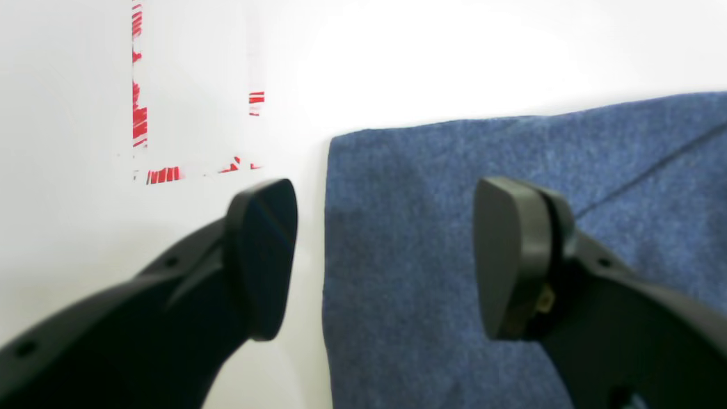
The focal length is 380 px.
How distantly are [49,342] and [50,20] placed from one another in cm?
33.3

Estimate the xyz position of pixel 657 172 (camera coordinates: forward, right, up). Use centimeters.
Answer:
(14.7, 12.2, 1.3)

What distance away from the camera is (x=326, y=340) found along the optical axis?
177 millimetres

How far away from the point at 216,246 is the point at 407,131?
0.120 m

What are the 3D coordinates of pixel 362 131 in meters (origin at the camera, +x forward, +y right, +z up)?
(0.192, 0.000, 0.036)

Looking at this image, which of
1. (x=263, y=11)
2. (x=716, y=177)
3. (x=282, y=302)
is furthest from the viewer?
(x=263, y=11)

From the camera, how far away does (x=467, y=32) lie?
0.186 metres

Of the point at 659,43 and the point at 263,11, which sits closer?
the point at 659,43

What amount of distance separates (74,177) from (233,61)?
0.126 metres

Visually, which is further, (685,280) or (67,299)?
(67,299)

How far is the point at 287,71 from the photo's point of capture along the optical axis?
0.215 meters

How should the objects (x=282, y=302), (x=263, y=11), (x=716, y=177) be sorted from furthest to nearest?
(x=263, y=11)
(x=716, y=177)
(x=282, y=302)

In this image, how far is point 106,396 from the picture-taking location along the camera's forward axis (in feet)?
0.193

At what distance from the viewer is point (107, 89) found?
0.258m

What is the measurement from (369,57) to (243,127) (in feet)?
0.257

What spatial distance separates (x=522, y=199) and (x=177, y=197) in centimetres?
19.9

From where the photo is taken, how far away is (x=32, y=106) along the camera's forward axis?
0.279 m

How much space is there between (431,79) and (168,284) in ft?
0.506

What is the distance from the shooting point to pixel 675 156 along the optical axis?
0.146 meters

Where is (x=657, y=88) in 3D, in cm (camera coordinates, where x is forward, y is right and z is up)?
(15.3, 12.6, 5.0)

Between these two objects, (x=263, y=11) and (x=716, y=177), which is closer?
(x=716, y=177)

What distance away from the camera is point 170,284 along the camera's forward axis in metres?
0.072

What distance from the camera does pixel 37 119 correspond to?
0.900ft
